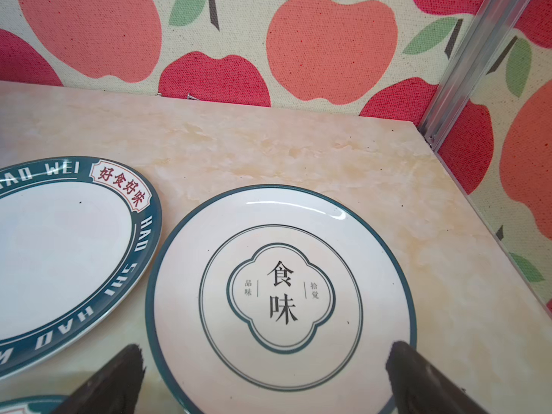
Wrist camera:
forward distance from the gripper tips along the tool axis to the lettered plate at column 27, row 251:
0.099 metres
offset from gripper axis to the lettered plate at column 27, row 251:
left: 0.177 metres; down: 0.023 metres
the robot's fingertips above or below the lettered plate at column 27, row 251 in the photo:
below
